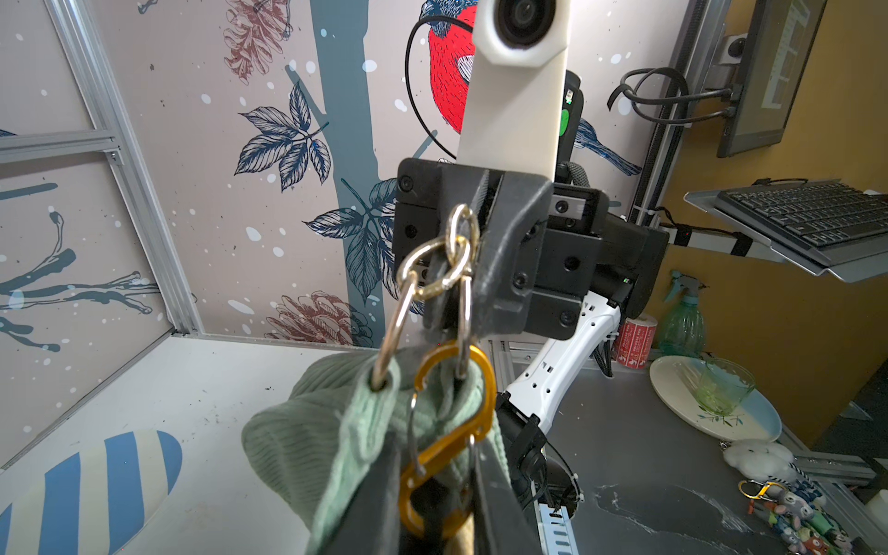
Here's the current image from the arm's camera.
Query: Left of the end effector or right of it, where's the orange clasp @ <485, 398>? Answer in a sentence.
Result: To grasp the orange clasp @ <485, 398>, the jaws have to slide right.
